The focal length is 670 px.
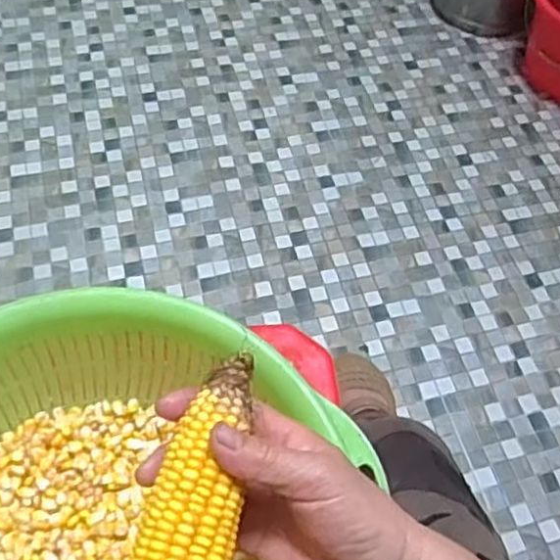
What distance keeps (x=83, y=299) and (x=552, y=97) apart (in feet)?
4.34

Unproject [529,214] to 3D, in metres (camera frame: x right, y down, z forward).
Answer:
(0.481, -0.126, 1.286)

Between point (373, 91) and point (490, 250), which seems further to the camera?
point (373, 91)

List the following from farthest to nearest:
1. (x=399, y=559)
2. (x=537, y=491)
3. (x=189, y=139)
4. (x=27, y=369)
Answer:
(x=189, y=139)
(x=537, y=491)
(x=27, y=369)
(x=399, y=559)

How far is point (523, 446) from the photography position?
3.409ft

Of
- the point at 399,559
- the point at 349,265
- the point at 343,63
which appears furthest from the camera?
the point at 343,63

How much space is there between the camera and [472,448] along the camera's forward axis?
103.6 centimetres

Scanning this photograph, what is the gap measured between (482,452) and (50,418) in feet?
2.40

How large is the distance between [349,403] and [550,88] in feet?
3.02

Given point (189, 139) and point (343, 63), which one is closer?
point (189, 139)

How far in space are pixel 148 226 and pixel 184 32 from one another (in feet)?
1.81

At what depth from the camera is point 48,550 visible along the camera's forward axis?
1.478 feet

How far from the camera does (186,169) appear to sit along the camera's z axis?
50.64 inches

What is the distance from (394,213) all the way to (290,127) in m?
0.29

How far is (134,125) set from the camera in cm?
134.0

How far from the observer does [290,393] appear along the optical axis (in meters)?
0.44

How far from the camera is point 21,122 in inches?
51.61

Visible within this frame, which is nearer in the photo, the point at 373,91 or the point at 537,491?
the point at 537,491

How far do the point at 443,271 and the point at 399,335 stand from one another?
0.16m

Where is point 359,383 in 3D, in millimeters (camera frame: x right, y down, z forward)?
(121, 155, 1032)

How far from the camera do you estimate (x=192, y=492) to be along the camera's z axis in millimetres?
337

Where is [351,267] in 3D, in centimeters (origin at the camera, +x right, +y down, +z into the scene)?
(12.8, -2.3, 119.7)

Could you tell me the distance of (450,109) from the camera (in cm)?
142.1
